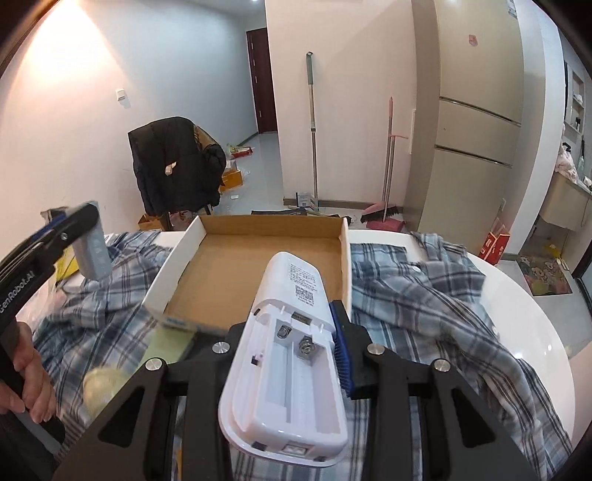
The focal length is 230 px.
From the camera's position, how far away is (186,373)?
6.5 cm

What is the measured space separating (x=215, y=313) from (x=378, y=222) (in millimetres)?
1404

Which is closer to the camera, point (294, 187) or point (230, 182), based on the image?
point (294, 187)

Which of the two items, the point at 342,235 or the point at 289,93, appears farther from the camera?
the point at 289,93

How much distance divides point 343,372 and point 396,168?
1.605m

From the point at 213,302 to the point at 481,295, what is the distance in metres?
0.381

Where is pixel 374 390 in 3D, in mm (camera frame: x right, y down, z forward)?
(28, 49, 63)

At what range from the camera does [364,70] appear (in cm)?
104.2

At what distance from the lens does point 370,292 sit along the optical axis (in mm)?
268

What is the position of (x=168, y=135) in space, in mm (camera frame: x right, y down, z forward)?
(-775, -683, 1111)

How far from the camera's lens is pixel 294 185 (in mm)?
1714

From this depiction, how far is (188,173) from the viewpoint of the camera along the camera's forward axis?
1.240 metres

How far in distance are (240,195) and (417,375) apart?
7.053 ft

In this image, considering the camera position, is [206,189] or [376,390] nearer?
[376,390]

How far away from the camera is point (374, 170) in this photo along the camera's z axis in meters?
1.464

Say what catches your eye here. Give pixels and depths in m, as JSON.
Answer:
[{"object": "grey tiled floor", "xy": [266, 162], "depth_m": 2.664}, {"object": "jacket-draped chair", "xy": [173, 166], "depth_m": 1.195}]

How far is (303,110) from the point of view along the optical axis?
1.315 m

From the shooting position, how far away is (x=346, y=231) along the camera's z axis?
29.2cm
